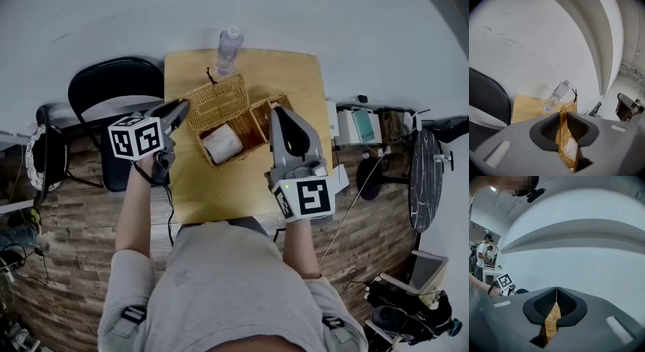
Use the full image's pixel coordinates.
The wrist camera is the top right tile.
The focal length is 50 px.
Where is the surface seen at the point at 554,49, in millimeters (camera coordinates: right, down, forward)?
(-17, -216, 247)

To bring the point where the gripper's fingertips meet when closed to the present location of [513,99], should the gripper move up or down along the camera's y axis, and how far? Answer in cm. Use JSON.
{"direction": "down", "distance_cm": 2.5}

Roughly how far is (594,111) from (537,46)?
8.493ft

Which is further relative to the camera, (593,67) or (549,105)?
(593,67)

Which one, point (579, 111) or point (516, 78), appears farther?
point (579, 111)

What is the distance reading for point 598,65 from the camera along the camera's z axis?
1.767 feet

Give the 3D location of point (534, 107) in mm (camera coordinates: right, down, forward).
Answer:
(-132, 115, 282)

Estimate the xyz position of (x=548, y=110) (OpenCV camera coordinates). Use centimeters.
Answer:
(-5.4, 14.5, 32.3)

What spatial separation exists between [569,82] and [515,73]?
0.944 feet

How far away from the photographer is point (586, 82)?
0.59 metres

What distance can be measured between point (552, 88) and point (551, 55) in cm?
22.3

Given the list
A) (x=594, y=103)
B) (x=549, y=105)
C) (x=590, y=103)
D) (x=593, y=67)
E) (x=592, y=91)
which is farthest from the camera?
(x=594, y=103)

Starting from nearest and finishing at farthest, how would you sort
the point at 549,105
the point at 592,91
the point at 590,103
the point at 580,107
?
the point at 549,105 < the point at 592,91 < the point at 580,107 < the point at 590,103

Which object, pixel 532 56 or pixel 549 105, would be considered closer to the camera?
pixel 532 56

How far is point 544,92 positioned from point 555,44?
0.31 meters

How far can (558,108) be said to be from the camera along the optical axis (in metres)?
0.43

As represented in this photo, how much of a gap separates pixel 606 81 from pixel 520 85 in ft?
4.36

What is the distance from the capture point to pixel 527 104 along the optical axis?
266mm

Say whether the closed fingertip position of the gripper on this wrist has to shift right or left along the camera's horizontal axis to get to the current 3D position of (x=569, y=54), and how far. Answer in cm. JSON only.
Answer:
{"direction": "right", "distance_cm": 6.8}

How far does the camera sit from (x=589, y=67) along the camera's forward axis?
466 millimetres

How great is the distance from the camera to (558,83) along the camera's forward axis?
1.277 ft

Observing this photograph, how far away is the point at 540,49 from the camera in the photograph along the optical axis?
220 millimetres

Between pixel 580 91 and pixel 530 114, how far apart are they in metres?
0.59

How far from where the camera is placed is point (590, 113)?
1.74 metres

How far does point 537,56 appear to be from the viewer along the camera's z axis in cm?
23.5

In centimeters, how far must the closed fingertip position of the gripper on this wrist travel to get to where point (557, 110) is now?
31.3

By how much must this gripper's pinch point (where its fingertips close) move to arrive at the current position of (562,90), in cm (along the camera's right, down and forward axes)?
(1.7, -3.8, 17.2)
